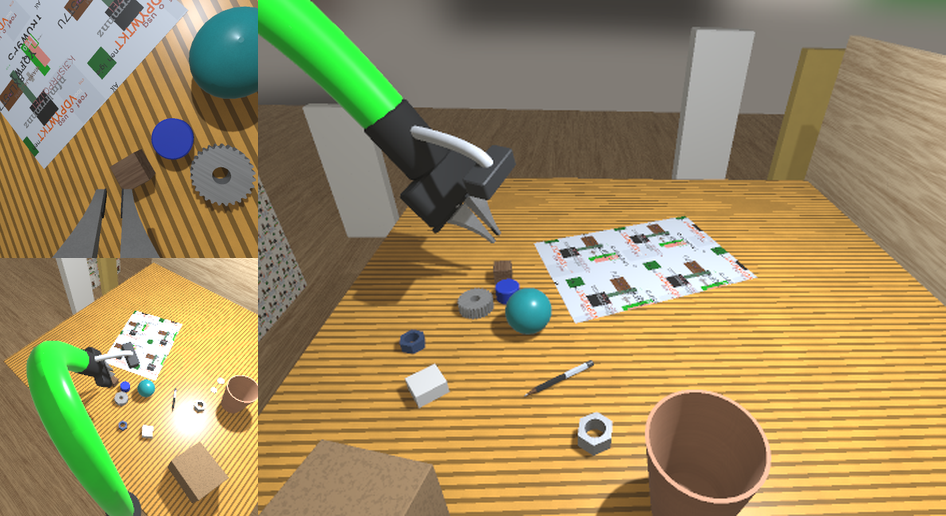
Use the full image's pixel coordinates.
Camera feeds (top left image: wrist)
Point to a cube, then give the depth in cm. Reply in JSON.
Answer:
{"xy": [133, 170], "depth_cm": 16.9}

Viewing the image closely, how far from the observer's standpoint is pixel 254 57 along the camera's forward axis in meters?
0.113

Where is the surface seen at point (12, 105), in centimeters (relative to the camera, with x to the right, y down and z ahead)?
(-13.4, -2.7, 24.0)

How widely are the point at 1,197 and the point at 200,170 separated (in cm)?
23.2

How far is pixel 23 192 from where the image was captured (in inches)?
9.43

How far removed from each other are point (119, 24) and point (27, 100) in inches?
5.08

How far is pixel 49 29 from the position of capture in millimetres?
221

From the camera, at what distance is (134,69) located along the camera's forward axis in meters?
0.192

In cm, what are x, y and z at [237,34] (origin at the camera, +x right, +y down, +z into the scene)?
(5.9, -5.2, 11.4)

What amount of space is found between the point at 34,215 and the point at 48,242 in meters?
0.033

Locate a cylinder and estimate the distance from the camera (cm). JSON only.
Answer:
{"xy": [173, 138], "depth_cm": 16.2}

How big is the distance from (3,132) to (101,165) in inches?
5.16

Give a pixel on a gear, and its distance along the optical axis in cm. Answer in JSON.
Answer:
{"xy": [227, 184], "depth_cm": 15.5}

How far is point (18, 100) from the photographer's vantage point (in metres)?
0.237

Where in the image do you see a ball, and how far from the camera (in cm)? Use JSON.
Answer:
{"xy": [237, 52], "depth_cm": 11.4}

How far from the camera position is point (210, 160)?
0.158 metres

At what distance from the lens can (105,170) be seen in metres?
0.205

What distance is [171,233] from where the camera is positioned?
7.33 inches
